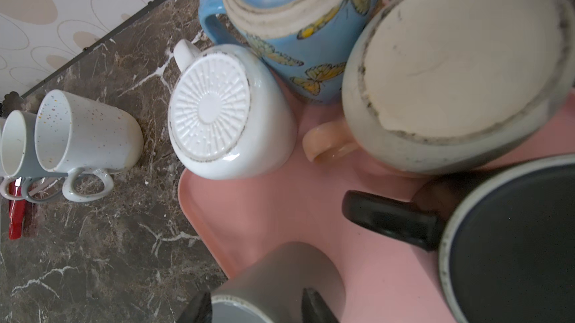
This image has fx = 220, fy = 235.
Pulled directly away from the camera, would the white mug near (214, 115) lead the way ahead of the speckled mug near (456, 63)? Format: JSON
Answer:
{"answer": "yes"}
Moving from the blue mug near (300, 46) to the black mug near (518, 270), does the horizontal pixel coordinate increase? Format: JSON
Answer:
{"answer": "yes"}
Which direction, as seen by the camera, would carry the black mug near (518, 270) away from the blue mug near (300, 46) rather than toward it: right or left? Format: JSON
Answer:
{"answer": "right"}
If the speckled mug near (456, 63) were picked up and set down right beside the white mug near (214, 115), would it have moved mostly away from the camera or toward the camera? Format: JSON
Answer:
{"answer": "away from the camera"}
